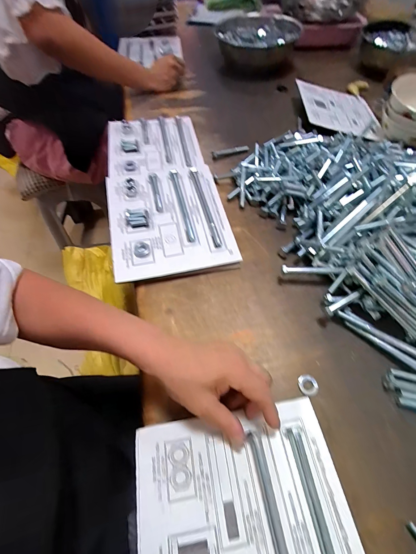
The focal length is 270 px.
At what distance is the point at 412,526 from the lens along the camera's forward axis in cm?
25.6

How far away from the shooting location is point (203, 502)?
24.9 cm

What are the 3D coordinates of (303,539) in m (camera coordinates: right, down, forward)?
(0.085, 0.233, 0.238)

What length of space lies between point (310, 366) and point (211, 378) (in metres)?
0.16

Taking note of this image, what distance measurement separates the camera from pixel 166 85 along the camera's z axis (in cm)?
74.3

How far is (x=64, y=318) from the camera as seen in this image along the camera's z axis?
0.960 ft

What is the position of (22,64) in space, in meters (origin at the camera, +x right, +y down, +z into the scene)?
(-0.416, -0.477, 0.601)

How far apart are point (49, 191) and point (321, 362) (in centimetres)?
99.1

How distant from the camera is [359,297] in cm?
36.5

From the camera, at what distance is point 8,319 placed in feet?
0.91

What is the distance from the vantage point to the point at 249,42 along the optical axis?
848 mm

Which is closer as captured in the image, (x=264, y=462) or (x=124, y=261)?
(x=264, y=462)

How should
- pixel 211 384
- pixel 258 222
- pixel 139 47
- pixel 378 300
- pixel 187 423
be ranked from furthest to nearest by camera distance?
1. pixel 139 47
2. pixel 258 222
3. pixel 378 300
4. pixel 187 423
5. pixel 211 384

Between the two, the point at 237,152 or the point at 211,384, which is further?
the point at 237,152

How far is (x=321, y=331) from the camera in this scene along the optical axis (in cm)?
37.0

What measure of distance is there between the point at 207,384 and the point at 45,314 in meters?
0.19

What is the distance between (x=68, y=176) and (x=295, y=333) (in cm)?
81.5

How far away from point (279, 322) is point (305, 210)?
0.670ft

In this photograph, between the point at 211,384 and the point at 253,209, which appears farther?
the point at 253,209

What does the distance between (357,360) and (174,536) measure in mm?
276

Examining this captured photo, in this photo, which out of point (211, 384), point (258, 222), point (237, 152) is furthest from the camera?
point (237, 152)

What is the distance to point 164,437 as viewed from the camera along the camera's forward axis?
277 millimetres

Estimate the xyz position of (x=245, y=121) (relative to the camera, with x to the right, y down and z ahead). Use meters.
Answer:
(0.108, -0.446, 0.768)
